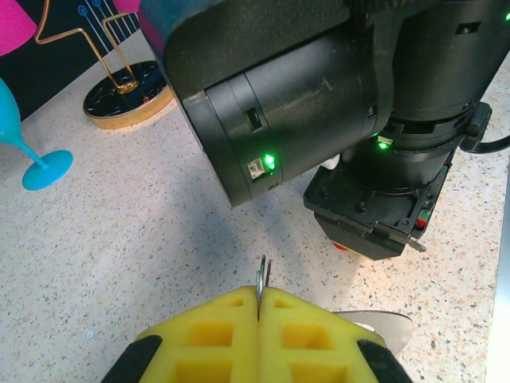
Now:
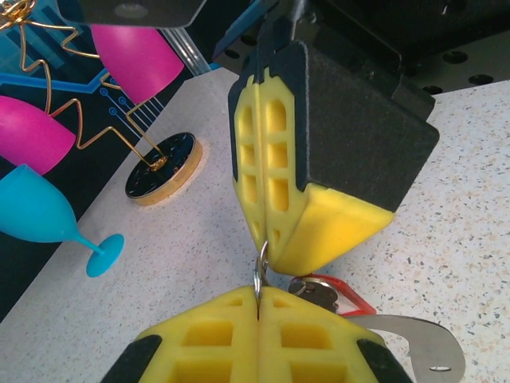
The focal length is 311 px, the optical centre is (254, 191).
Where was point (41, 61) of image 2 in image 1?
out of view
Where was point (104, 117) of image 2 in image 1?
[71, 14]
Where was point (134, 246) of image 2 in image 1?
[84, 168]
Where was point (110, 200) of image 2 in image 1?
[62, 112]
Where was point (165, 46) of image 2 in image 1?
out of view
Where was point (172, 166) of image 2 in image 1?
[142, 94]
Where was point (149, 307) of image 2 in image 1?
[92, 235]
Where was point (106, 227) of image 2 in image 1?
[53, 139]
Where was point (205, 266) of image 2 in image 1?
[160, 206]
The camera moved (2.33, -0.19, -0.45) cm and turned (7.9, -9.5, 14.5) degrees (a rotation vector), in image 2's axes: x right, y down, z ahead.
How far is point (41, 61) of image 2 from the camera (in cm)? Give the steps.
Same point in image 1: out of view, so can't triangulate
Depth ≈ 41.2 cm
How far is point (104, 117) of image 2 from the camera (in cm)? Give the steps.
Same point in image 1: (71, 14)
Lens distortion: small
Without the rotation = (71, 14) rotated by (-7.9, 9.5, -14.5) degrees = (114, 116)
Shift in x = 114 - 104 = 10 px
Pixels from centre = 114 - 254 = -140 px
Depth = (focal length · move right - pixels from centre · move ahead) / shift = (311 · 2.33 - (-140) · (-0.45)) / 10 = (724.63 - 63) / 10 = 661.63 / 10 = 66.2 cm
